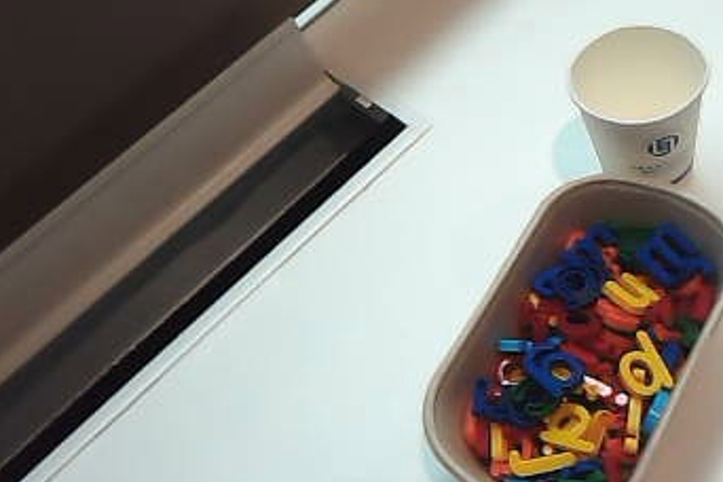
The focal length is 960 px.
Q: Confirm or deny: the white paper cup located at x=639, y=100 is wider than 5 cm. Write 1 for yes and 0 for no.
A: 1
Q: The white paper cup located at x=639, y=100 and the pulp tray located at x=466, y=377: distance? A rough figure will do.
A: 18 cm
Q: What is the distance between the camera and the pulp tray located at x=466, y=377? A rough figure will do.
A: 49 cm
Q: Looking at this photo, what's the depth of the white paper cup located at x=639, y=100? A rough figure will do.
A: 53 cm
